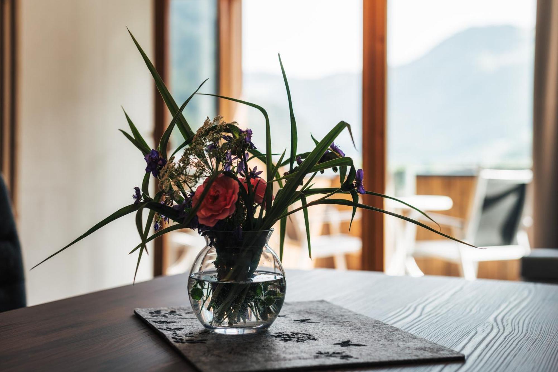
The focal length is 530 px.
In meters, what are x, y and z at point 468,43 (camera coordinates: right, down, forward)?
(1.58, -1.19, 4.39)

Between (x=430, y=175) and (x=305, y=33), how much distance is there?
1538mm

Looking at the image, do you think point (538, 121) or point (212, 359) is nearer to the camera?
point (212, 359)

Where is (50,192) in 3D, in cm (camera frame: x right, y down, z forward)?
(-123, 3, 282)

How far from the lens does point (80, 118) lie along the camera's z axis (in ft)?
9.91

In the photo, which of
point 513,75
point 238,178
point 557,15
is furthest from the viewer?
point 513,75

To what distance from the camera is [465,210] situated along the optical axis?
4.26 meters

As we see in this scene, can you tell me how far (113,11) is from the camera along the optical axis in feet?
10.7

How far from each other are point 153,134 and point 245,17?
1134 mm

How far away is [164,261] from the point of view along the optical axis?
353 centimetres

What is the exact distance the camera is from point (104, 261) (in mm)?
3262

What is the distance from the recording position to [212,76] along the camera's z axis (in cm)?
380

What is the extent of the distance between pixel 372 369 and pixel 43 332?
525 millimetres

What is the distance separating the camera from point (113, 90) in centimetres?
327

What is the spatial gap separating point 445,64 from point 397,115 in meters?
0.59

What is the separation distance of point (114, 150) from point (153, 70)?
104 inches

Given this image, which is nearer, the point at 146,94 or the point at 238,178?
the point at 238,178

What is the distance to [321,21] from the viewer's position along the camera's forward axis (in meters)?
3.94

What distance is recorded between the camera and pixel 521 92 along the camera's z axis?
171 inches

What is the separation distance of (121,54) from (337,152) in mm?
2801

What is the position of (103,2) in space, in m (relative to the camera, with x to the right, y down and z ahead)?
(-1.07, -1.12, 3.21)

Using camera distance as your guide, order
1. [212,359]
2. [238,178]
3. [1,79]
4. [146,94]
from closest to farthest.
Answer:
[212,359] → [238,178] → [1,79] → [146,94]
